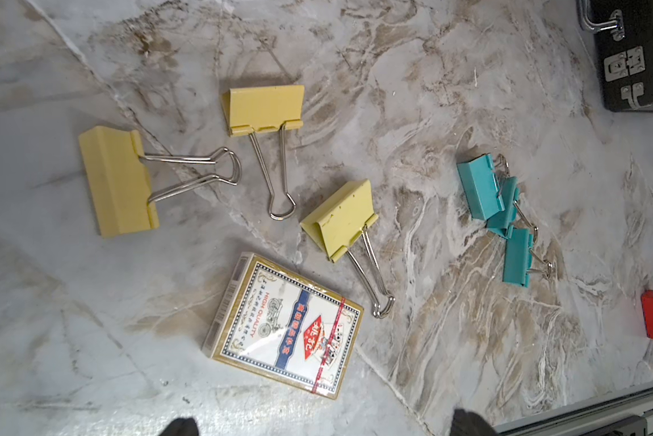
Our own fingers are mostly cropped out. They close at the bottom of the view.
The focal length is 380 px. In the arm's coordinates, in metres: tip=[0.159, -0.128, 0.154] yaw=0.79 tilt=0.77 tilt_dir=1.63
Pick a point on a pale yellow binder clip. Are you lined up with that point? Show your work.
Pale yellow binder clip: pixel (339, 223)
Going straight down, the gripper lands at: (186, 330)
Error right in the picture ≈ 0.091 m
Error up in the picture ≈ 0.058 m
Picture right, in the arm's axes = (cos(yaw), sin(yaw)) = (cos(0.79), sin(0.79)) = (0.704, 0.710)
Picture up, in the arm's axes = (-sin(yaw), cos(yaw)) = (-0.710, 0.704)
Move = error right * picture right + error up * picture up = 0.091 * (0.704, 0.710) + 0.058 * (-0.710, 0.704) = (0.023, 0.105) m
Goal = tip + move = (0.159, -0.128) + (0.023, 0.105) = (0.182, -0.023) m
Length of the move = sqrt(0.023^2 + 0.105^2) = 0.107 m
Lined up (within 0.02 m)? 0.107 >= 0.02, so no
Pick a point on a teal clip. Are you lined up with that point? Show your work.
Teal clip: pixel (475, 171)
Going straight down, the gripper lands at: (186, 330)
Error right in the picture ≈ 0.230 m
Error up in the picture ≈ 0.104 m
Picture right, in the arm's axes = (cos(yaw), sin(yaw)) = (cos(0.79), sin(0.79)) = (0.704, 0.710)
Picture up, in the arm's axes = (-sin(yaw), cos(yaw)) = (-0.710, 0.704)
Move = error right * picture right + error up * picture up = 0.230 * (0.704, 0.710) + 0.104 * (-0.710, 0.704) = (0.088, 0.237) m
Goal = tip + move = (0.159, -0.128) + (0.088, 0.237) = (0.247, 0.109) m
Length of the move = sqrt(0.088^2 + 0.237^2) = 0.253 m
Lined up (within 0.02 m)? 0.253 >= 0.02, so no
